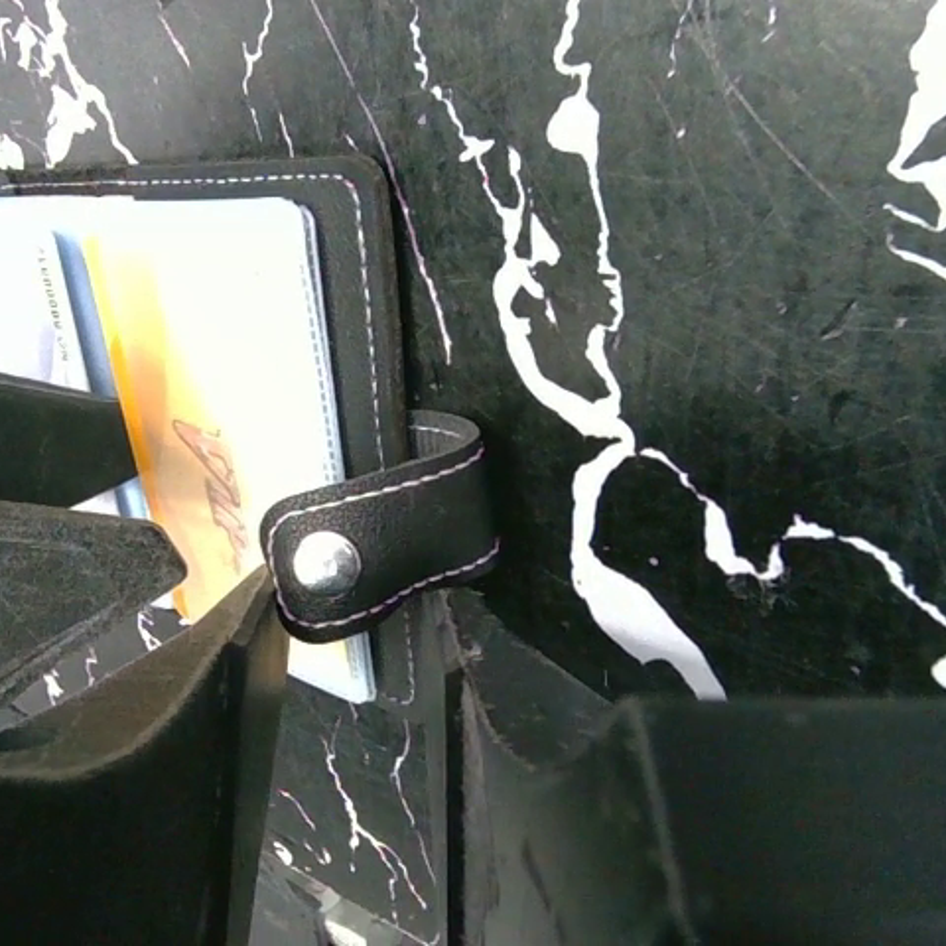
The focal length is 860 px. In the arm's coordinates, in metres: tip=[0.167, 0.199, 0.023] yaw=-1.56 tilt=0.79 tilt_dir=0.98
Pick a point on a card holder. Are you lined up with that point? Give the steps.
Card holder: pixel (420, 552)
Going straight down, the gripper lands at: (394, 554)
Offset right in the image ≈ 0.021 m
Offset up in the image ≈ 0.017 m
Image right, in the arm's axes = (cos(yaw), sin(yaw)) = (cos(-1.56), sin(-1.56)) = (0.011, -1.000)
Image up, in the arm's axes = (-sin(yaw), cos(yaw)) = (1.000, 0.011)
Move = offset right · image right + offset up · image up = 0.021 · (0.011, -1.000) + 0.017 · (1.000, 0.011) = (0.017, -0.021) m
Goal = tip + move = (0.167, 0.199) + (0.017, -0.021) = (0.184, 0.178) m
Distance to move = √(0.017² + (-0.021)²) = 0.027 m
Lined up (within 0.02 m)? 0.027 ≥ 0.02, so no
